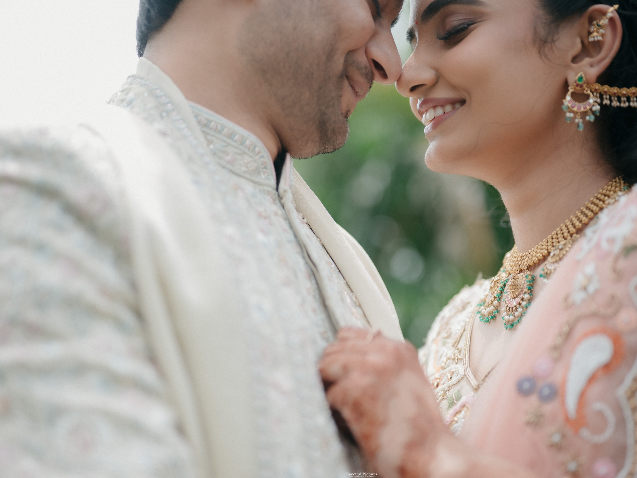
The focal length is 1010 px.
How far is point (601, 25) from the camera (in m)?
0.766
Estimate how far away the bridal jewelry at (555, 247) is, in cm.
81.5
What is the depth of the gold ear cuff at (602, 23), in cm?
77.2
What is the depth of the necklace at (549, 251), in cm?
81.5
